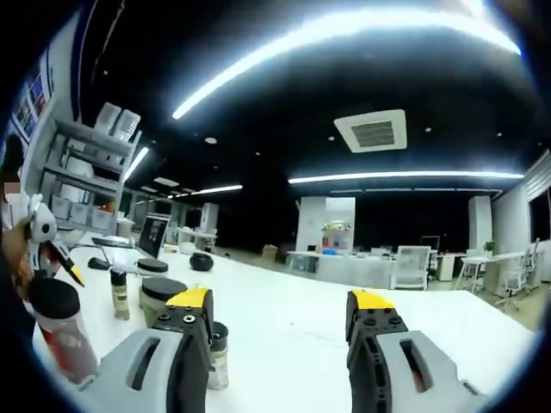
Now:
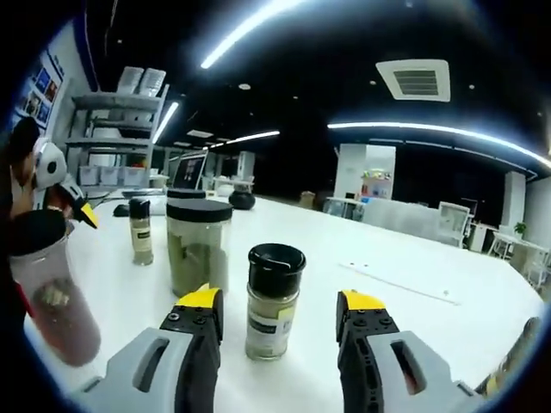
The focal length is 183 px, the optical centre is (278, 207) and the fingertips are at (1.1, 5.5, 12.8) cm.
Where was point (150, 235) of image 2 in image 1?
[126, 295]
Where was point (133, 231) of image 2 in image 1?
[114, 294]
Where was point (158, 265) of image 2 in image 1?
[135, 321]
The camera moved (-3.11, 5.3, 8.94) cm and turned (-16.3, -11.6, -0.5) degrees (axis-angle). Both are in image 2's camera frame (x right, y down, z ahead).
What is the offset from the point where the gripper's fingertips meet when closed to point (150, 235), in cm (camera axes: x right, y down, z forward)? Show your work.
Match in image 1: (126, 295)
Lens distortion: too large to triangulate
Depth ~ 24.4 cm
Right of the camera ~ -21.2 cm
Down from the camera ~ 4.6 cm
From the fingertips = (right, down, depth) - fingertips = (-21.2, 4.6, 24.4) - (1.1, 5.5, 12.8) = (-22.3, -0.9, 11.6) cm
Between the fingers? no
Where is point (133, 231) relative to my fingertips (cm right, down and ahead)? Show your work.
Match in image 1: (114, 294)
Lens distortion: too large to triangulate
Depth ~ 22.2 cm
Right of the camera ~ -23.2 cm
Down from the camera ~ 3.7 cm
From the fingertips = (right, down, depth) - fingertips = (-23.2, 3.7, 22.2) - (1.1, 5.5, 12.8) = (-24.3, -1.8, 9.4) cm
Between the fingers? no
